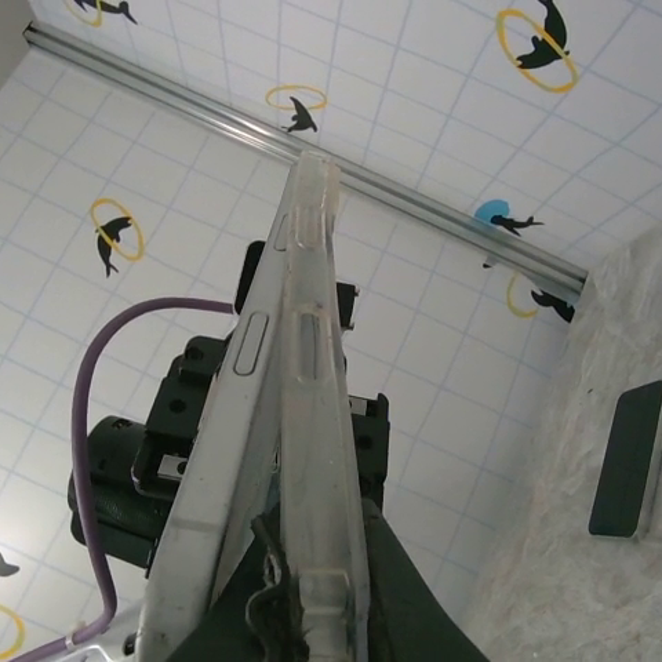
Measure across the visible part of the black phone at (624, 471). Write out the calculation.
Physical size ≈ 14.4 cm
Edge pixels: (611, 535), (644, 385)
Size in the image = √((644 - 611)² + (535 - 385)²) = 154 px
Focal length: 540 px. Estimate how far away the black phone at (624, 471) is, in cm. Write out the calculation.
Depth = focal length · physical size / size in the image = 540 · 14.4 / 154 = 50.5 cm
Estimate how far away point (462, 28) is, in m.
0.535
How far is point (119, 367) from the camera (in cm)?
77.2
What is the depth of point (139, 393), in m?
0.766
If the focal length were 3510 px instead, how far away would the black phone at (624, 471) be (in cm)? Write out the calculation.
Depth = focal length · physical size / size in the image = 3510 · 14.4 / 154 = 328.2 cm
